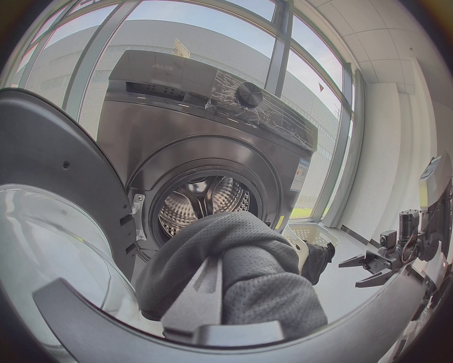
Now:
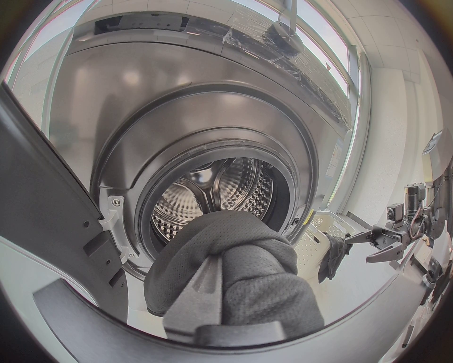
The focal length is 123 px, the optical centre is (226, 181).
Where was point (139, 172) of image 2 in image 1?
[156, 182]
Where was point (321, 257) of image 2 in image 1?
[302, 263]
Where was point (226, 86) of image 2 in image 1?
[207, 136]
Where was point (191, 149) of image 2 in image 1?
[187, 171]
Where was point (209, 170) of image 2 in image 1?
[204, 183]
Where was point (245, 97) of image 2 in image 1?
[219, 141]
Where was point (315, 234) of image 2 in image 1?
[296, 242]
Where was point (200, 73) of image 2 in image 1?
[192, 129]
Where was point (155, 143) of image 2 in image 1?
[167, 167]
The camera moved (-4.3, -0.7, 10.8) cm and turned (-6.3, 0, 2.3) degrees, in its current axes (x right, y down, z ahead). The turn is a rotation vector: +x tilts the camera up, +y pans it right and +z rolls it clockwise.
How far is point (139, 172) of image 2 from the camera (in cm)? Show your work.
Match in image 1: (156, 182)
Lens distortion: too large to triangulate
Depth by eye ≈ 12.6 cm
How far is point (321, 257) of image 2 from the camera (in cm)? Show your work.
Match in image 1: (302, 263)
Lens distortion: too large to triangulate
Depth by eye ≈ 42.4 cm
